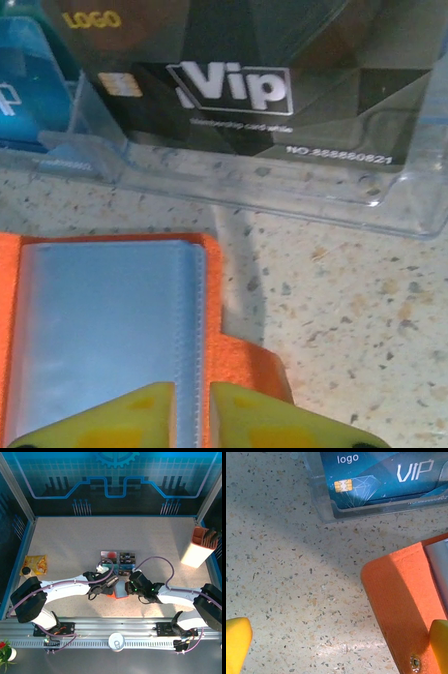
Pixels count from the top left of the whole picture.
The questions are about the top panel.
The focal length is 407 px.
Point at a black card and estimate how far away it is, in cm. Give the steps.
Pixel: (268, 94)
Edge pixels: (93, 85), (427, 85)
Apparent span = 427 − 93 = 334 px
Actual span ≈ 8.4 cm
Distance = focal length × actual span ÷ apparent span = 407 × 8.4 ÷ 334 = 10.2 cm
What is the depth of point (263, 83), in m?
0.093
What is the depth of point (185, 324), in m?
0.120
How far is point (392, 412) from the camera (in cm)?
10.2
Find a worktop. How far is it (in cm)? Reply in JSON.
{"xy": [393, 331], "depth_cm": 10.5}
